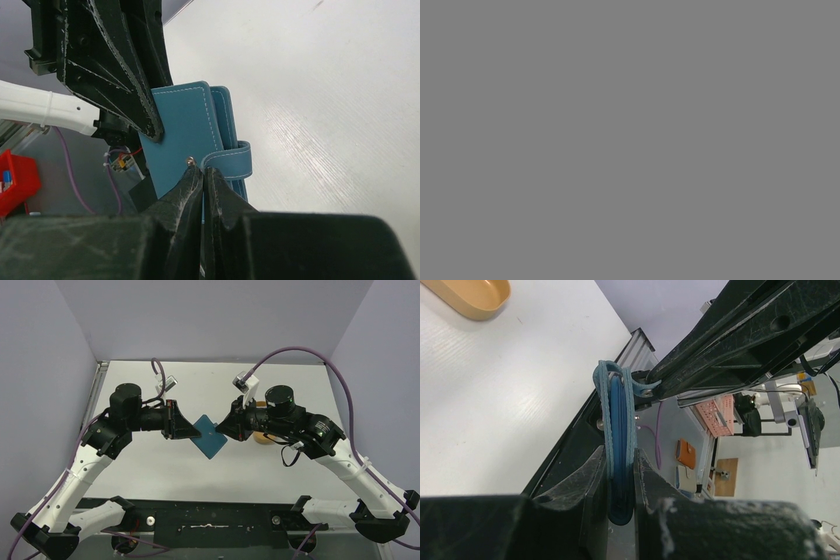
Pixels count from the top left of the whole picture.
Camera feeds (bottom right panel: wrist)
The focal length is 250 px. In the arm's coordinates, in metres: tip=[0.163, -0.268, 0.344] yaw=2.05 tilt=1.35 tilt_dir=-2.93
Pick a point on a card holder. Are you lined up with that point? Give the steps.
Card holder: pixel (618, 414)
Going straight down, the gripper lands at: (454, 485)
Error right in the picture ~ -0.028 m (measured in the arm's xy plane; from this camera angle, the point appears right of the landing spot)
Error up in the picture ~ 0.010 m
Picture right, in the arm's axes = (cos(yaw), sin(yaw)) = (cos(2.05), sin(2.05)) = (-0.461, 0.887)
Picture up, in the arm's axes = (-sin(yaw), cos(yaw)) = (-0.887, -0.461)
Move = error right * picture right + error up * picture up = -0.028 * (-0.461, 0.887) + 0.010 * (-0.887, -0.461) = (0.004, -0.029) m
Target = tip + move = (0.163, -0.268) + (0.004, -0.029) = (0.167, -0.297) m
Distance to move = sqrt(0.004**2 + (-0.029)**2) = 0.029 m
Lined up (within 0.02 m)? 0.029 >= 0.02, so no
